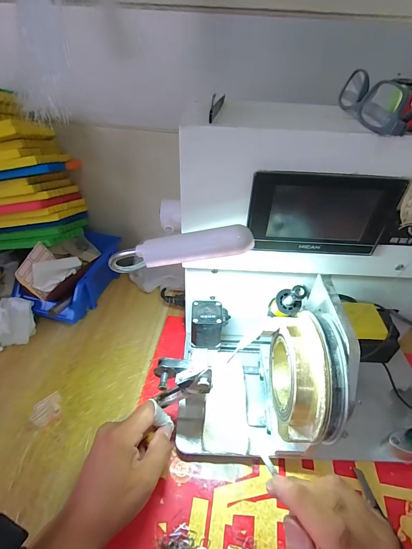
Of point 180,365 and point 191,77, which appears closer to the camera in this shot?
point 180,365

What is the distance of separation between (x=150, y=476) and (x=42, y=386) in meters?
0.233

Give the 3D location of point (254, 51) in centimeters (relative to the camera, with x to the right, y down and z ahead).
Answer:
(6.7, -30.8, 40.5)

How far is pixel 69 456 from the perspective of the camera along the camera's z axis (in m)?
0.361

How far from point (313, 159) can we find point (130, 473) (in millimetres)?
339

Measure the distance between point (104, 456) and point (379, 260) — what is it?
351 millimetres

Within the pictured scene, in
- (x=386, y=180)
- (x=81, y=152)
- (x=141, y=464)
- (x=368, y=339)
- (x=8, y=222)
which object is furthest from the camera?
(x=8, y=222)

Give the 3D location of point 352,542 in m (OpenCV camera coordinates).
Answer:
(0.091, 0.166, 0.181)

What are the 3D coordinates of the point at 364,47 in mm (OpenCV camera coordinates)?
(211, -303, 390)

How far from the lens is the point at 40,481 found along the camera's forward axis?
34.1 cm

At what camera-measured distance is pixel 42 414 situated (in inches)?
15.29

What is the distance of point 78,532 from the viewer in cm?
25.3

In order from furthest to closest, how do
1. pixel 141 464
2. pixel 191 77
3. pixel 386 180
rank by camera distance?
pixel 191 77 > pixel 141 464 > pixel 386 180

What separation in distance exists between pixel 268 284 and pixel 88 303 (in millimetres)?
315

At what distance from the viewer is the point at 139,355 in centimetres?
47.3

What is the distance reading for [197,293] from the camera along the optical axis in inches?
16.51

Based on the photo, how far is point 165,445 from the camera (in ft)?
1.011

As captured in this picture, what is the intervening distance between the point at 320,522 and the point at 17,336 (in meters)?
0.482

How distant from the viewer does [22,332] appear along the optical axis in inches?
18.93

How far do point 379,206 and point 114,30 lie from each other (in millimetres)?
328

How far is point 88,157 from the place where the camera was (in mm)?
509

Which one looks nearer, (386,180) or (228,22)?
(386,180)

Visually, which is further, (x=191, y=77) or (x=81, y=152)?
(x=81, y=152)
